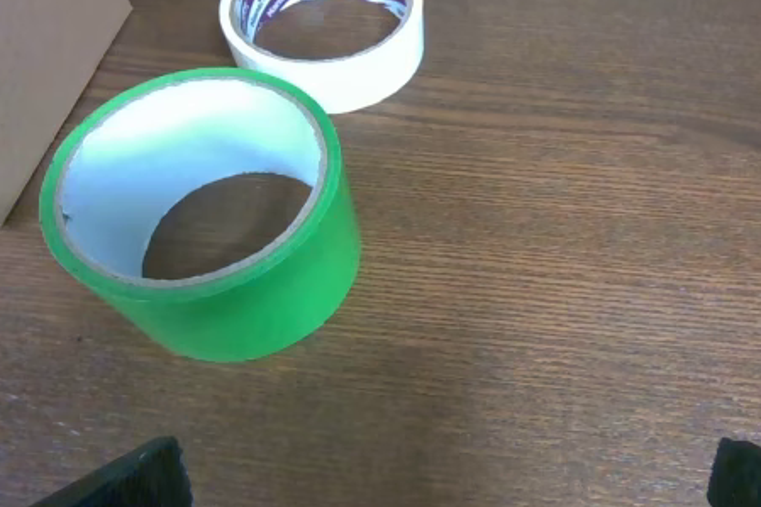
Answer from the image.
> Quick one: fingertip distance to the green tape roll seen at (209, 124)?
16.4 cm.
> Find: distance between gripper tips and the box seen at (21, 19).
23.8 cm.
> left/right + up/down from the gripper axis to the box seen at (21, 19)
16.6 cm left, 7.0 cm up.
